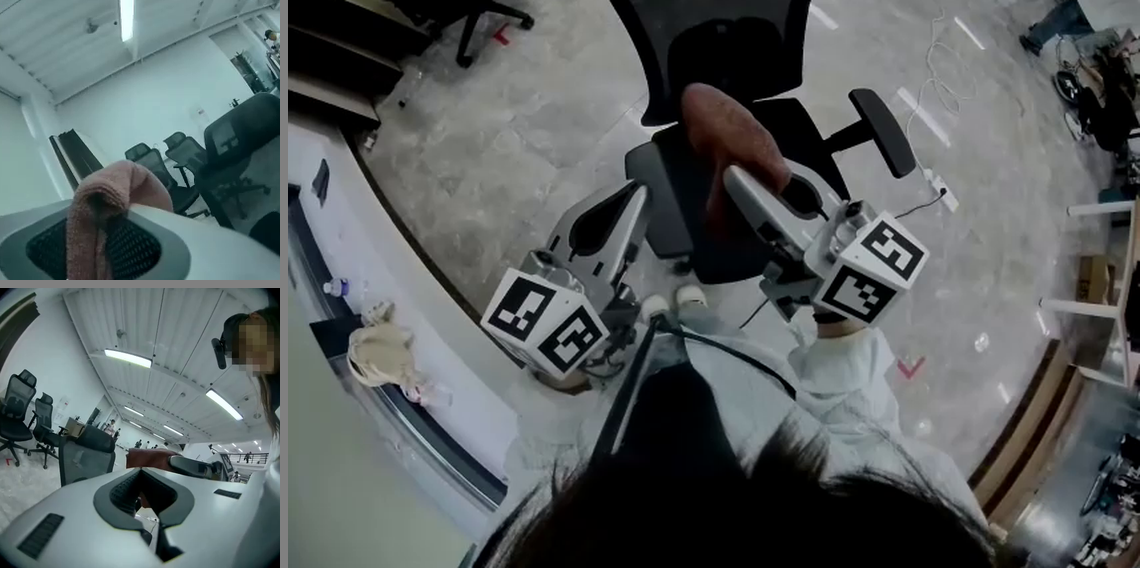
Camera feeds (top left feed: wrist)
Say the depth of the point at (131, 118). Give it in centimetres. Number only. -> 299
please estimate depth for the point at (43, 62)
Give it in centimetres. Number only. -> 185
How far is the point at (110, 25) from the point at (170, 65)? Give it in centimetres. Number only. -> 170
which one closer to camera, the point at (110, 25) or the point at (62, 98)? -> point at (110, 25)
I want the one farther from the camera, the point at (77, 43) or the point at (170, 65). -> point at (170, 65)
